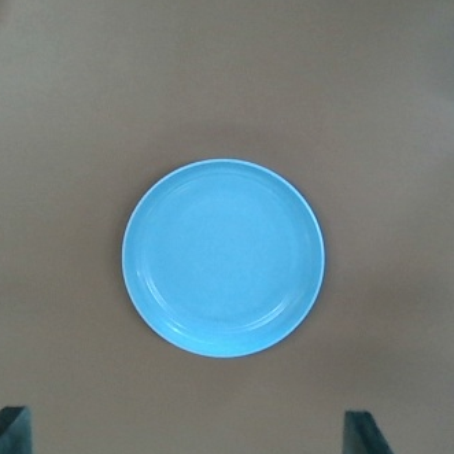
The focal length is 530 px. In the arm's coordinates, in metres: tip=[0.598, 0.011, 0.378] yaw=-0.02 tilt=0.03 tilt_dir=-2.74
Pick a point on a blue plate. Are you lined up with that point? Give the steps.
Blue plate: pixel (221, 242)
Spot straight below the gripper: (222, 241)
Error right in the image ≈ -0.002 m
Error up in the image ≈ -0.001 m
Image right, in the arm's axes = (cos(yaw), sin(yaw)) = (cos(-0.02), sin(-0.02)) = (1.000, -0.020)
Image up, in the arm's axes = (-sin(yaw), cos(yaw)) = (0.020, 1.000)
Move = error right * image right + error up * image up = -0.002 * (1.000, -0.020) + (-0.001) * (0.020, 1.000) = (-0.002, -0.001) m
Goal = tip + move = (0.598, 0.011) + (-0.002, -0.001) = (0.596, 0.010) m
Distance to move = sqrt((-0.002)^2 + (-0.001)^2) = 0.002 m
Lined up (within 0.02 m)? 0.002 < 0.02, so yes
